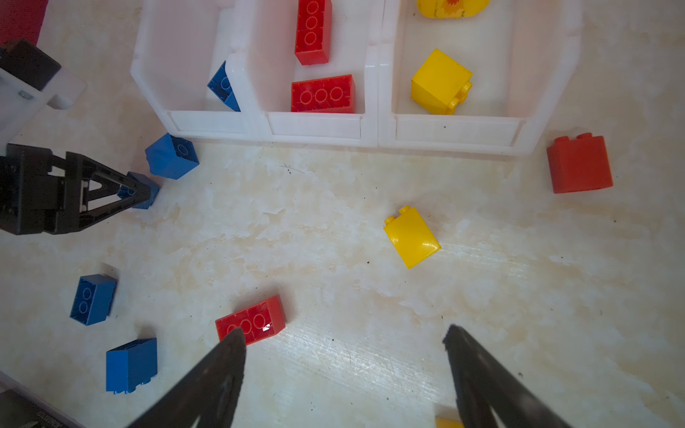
Question: If the four-stud yellow brick at (441, 82) were mistakenly moved to exactly where the small red square lego at (579, 159) is, would it shift to the right or left?
Answer: right

Question: In a horizontally flipped copy of this photo, which side of the four-stud yellow brick at (441, 82) would the small red square lego at (579, 159) be on: right or left?
Answer: left

